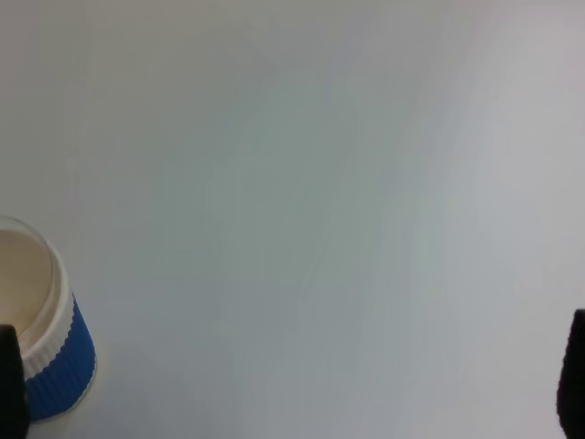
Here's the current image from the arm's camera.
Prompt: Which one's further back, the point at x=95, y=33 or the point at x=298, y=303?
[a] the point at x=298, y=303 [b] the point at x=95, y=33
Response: b

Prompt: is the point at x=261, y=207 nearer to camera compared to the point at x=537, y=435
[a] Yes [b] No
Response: b

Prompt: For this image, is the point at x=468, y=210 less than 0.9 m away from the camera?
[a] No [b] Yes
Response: b

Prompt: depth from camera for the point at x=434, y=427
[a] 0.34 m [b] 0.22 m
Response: a

